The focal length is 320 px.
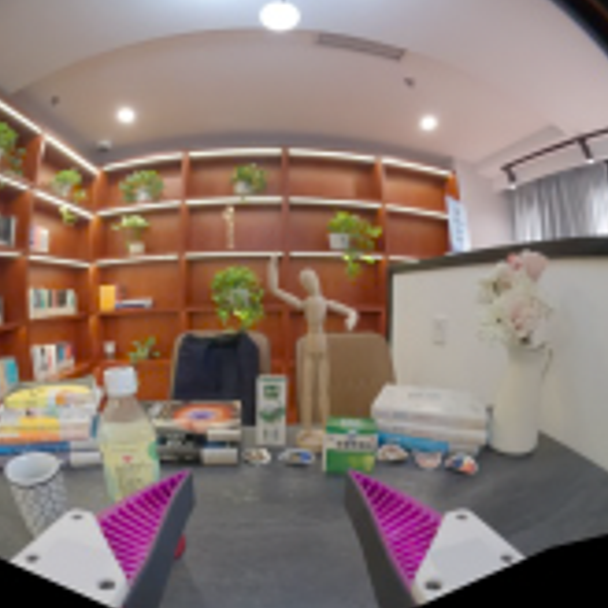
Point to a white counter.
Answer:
[591,342]

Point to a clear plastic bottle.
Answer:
(127,443)

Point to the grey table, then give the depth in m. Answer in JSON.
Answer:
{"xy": [257, 546], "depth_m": 0.291}

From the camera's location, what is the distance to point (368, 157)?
8.227 ft

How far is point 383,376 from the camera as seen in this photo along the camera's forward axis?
1.282 m

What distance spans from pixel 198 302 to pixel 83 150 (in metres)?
1.700

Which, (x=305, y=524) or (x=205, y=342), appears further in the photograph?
(x=205, y=342)

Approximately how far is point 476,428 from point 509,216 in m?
2.900

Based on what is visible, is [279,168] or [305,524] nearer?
[305,524]

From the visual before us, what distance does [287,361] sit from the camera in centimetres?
259.3

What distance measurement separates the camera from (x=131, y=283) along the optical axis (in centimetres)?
248.2

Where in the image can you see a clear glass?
[35,491]

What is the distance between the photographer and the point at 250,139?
2413mm

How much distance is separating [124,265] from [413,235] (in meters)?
2.522

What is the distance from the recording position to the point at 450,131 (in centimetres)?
215.2

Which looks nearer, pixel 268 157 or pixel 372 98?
pixel 372 98

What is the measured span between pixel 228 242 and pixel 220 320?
2.085 feet

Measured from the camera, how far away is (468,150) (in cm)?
237.2

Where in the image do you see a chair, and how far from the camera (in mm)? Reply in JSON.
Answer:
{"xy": [346, 372], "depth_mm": 1251}

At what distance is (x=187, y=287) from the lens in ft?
8.180

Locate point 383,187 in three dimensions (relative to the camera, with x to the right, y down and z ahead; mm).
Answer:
(668, -970, 2494)

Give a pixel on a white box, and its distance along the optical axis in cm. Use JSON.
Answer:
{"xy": [431, 417], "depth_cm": 53.6}

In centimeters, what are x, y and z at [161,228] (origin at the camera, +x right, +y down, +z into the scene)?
(-116.9, -67.0, 248.4)
